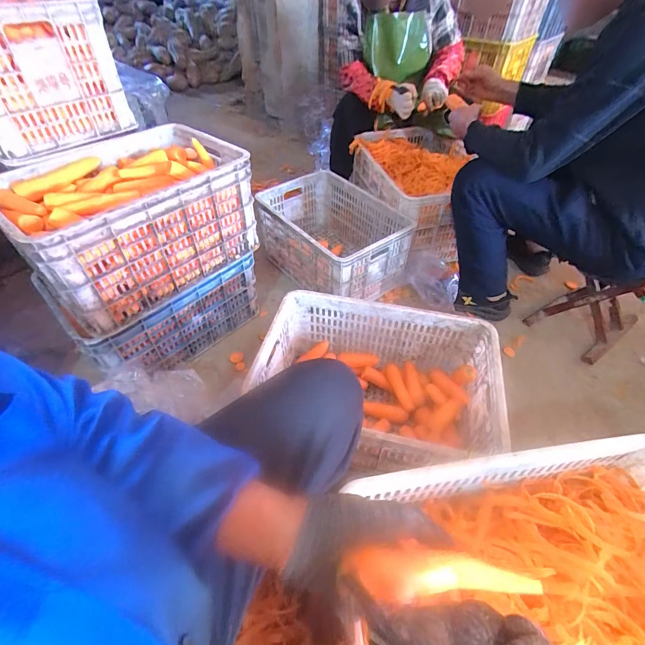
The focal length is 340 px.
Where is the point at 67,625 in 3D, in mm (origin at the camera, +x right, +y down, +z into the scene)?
(-119, 141, 160)

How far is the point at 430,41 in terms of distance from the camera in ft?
4.65

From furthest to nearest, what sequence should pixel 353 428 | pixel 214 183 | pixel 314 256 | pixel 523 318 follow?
pixel 523 318, pixel 314 256, pixel 214 183, pixel 353 428

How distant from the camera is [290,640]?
0.65 m

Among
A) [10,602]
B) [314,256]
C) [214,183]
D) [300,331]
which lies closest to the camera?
[10,602]

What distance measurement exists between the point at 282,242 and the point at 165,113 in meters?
1.62

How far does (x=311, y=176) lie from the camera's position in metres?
1.40

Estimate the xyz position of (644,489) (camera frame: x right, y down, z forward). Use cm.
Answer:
(60.9, 31.6, 65.2)

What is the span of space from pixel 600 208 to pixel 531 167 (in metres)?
0.19

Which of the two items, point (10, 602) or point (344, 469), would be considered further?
point (344, 469)

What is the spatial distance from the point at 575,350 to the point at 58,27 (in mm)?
1725

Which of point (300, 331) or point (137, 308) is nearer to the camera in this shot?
point (137, 308)

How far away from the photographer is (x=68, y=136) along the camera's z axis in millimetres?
912

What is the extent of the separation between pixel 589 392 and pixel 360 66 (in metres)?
1.48

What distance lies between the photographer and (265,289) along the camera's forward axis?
1296mm

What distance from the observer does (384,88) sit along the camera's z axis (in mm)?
1354

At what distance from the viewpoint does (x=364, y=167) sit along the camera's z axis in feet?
4.90

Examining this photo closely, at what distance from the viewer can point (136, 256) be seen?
79.2cm

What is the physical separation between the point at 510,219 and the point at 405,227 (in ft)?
1.05

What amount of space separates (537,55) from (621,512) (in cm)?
226.0

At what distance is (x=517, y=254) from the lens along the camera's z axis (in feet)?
4.46

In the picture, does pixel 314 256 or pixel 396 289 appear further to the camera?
pixel 396 289

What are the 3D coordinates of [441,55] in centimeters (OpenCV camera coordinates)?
(48.7, -109.0, 140.8)
